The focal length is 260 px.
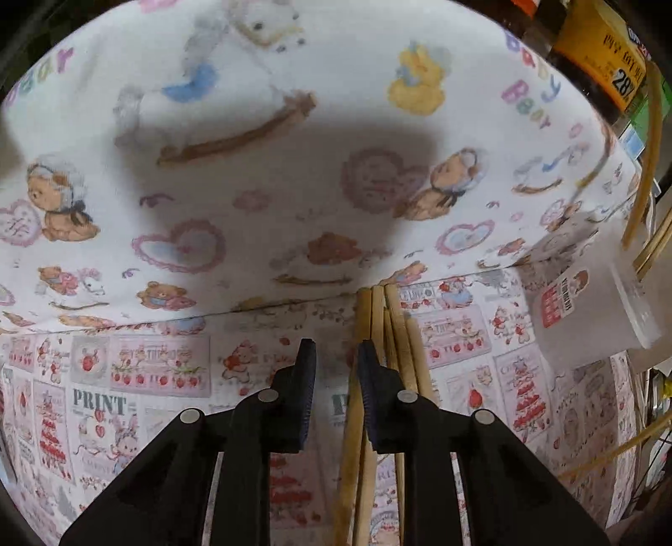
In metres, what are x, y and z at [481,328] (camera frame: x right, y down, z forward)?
(0.103, 0.033, 0.158)

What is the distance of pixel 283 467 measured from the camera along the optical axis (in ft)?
0.34

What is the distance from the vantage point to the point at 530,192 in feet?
0.32

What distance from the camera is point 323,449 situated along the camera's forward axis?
0.11 metres

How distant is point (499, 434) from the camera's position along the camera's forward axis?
5.4 centimetres

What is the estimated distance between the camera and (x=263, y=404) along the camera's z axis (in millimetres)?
71

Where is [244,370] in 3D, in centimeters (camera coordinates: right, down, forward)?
(-4.8, 4.8, 12.7)

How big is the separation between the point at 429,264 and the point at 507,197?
6.2cm

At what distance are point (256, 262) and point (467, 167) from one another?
9.0 centimetres

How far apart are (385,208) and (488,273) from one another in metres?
0.14

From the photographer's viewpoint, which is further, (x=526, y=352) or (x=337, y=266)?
(x=526, y=352)

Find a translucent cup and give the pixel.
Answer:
(588, 303)

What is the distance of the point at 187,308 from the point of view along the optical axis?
0.12m

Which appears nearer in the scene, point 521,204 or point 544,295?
point 521,204

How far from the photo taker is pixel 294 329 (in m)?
0.14

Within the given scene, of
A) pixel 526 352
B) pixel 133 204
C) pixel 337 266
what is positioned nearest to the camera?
pixel 133 204

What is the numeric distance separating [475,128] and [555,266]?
0.24 metres

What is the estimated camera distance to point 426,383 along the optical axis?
130 millimetres
